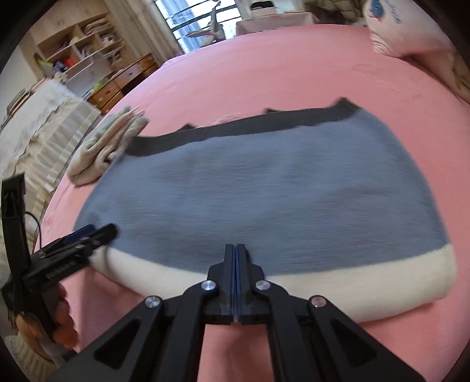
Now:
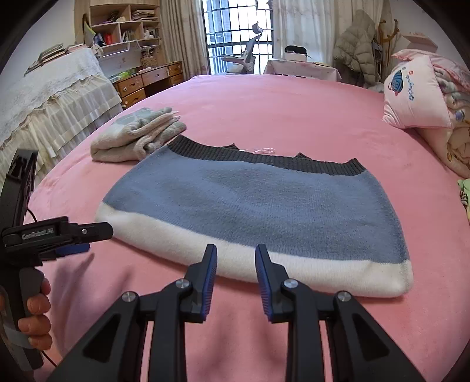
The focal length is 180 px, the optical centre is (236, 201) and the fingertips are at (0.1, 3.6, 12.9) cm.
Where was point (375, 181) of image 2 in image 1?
[378, 122]
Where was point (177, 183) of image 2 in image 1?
[131, 194]
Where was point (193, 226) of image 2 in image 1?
[144, 250]
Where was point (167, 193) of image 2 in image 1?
[123, 209]
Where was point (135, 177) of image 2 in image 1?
[96, 197]
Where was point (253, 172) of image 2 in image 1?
[201, 154]
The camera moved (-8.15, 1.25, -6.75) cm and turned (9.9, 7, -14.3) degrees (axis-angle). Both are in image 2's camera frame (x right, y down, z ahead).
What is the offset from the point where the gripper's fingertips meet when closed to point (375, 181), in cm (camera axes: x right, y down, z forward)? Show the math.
In image 1: (378, 122)
Lens distortion: too large to triangulate
Depth ≈ 23.4 cm
Right of the camera ≈ 23.5 cm
Down from the camera ≈ -3.5 cm
From the fingertips = (right, down, depth) - fingertips = (23.5, -3.5, 23.4) - (0.1, 3.6, 12.9) = (23.4, -7.1, 10.5) cm
Between the fingers? no
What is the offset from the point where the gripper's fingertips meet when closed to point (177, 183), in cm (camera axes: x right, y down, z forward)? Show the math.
In image 1: (131, 194)
Lens distortion: too large to triangulate
Depth ≈ 25.9 cm
Right of the camera ≈ -8.8 cm
Down from the camera ≈ -2.7 cm
From the fingertips = (right, down, depth) - fingertips = (-8.8, -2.7, 25.9) - (0.1, 3.6, 12.9) = (-8.9, -6.3, 13.0) cm
Between the fingers? no
